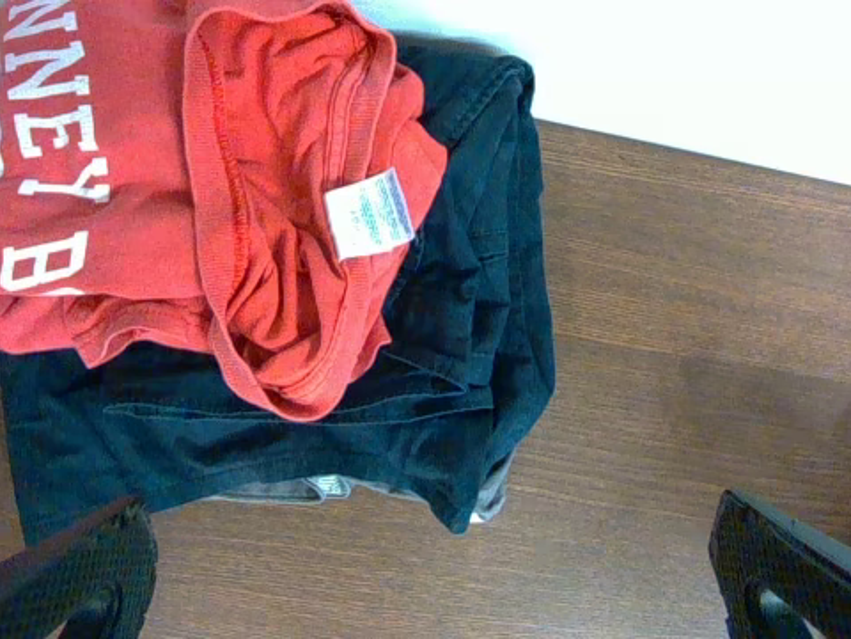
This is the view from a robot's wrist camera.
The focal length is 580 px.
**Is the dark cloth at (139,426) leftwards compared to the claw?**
Yes

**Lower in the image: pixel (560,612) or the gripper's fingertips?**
Pixel (560,612)

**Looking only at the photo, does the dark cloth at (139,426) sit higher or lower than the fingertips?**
Higher

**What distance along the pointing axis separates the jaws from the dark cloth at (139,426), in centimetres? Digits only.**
15.8

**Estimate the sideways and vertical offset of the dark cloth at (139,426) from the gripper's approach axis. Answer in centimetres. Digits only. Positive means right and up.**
(-14.6, -9.8)

